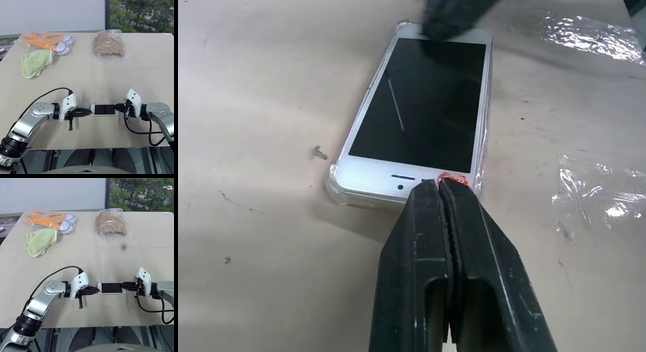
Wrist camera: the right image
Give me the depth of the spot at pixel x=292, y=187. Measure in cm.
11.5 cm
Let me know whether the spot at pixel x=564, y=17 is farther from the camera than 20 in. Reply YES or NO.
NO
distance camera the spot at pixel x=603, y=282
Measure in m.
0.105 m
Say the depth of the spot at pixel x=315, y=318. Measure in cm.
8.8 cm
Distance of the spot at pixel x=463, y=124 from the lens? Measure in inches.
5.3 in
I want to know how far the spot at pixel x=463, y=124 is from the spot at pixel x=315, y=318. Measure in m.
0.098 m
